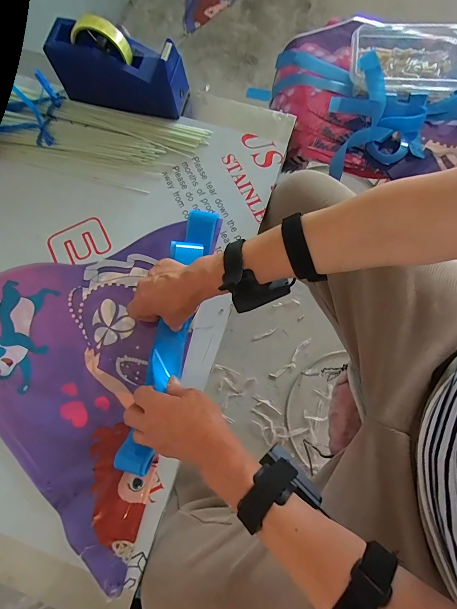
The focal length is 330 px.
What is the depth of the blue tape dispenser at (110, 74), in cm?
52.7
